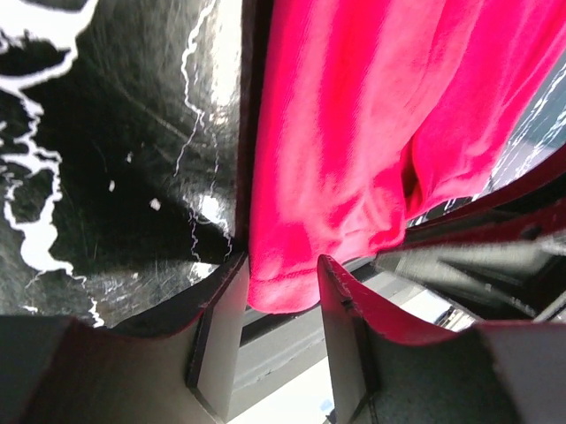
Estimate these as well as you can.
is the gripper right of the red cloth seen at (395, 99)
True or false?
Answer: False.
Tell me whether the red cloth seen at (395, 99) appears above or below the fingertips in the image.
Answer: Above.
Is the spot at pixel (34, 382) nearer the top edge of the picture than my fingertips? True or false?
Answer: False.
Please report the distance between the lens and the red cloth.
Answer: 0.138 m.
